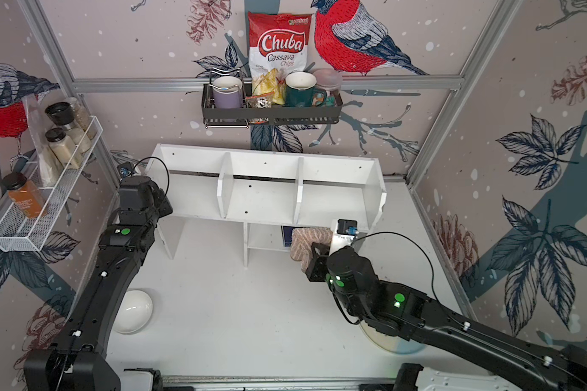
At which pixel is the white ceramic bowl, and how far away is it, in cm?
(136, 311), 87.8 cm
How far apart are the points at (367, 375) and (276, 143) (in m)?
0.804
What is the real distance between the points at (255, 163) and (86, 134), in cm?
47.8
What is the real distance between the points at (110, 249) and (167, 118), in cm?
67.0
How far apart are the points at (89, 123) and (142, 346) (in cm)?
64.1
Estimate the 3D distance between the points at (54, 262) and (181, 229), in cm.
38.8
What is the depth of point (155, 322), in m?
0.877
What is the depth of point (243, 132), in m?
1.135
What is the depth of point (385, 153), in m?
1.229
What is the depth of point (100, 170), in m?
1.174
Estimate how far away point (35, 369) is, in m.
0.390
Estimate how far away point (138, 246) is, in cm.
55.2
